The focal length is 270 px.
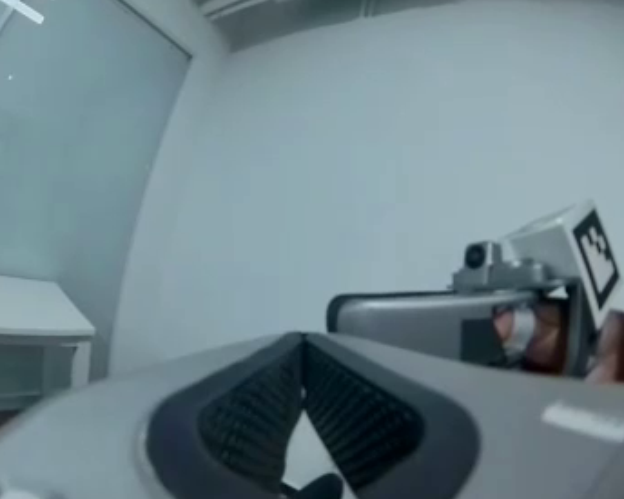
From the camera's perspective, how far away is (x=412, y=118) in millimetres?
1022

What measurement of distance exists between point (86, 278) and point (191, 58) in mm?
1431

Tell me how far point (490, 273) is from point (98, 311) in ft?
5.541

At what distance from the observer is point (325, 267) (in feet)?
3.600

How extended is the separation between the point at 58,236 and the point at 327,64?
5.259 feet

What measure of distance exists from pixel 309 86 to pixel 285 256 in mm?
870

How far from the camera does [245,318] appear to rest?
1.211m

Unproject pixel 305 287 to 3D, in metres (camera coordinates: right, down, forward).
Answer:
(-0.025, 0.155, 1.119)

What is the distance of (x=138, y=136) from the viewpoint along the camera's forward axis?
48.27 inches

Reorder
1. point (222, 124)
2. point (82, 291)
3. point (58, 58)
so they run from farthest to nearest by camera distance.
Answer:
point (222, 124) > point (82, 291) > point (58, 58)

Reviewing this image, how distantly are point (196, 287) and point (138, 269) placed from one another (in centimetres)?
41.5

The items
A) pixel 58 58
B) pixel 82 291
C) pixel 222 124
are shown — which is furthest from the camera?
pixel 222 124

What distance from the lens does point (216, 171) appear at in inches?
55.20

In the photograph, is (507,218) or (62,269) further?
(62,269)

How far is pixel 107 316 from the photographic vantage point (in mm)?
1299

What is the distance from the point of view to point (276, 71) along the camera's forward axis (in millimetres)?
1339

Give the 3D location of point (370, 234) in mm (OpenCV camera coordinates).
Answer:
(225, -53, 1042)

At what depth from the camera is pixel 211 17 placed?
130.4 cm

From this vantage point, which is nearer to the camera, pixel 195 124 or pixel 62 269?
pixel 62 269

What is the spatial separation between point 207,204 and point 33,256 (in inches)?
35.81

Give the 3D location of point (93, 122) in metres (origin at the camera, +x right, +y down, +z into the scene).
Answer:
(-1.064, -0.587, 0.993)

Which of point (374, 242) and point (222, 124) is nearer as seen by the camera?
point (374, 242)

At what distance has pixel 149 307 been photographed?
1.470m
